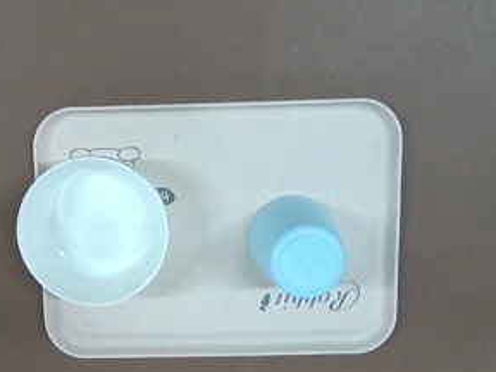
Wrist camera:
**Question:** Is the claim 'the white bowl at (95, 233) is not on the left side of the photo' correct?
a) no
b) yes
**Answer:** a)

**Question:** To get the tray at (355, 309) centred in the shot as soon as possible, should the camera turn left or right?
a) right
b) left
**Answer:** a)

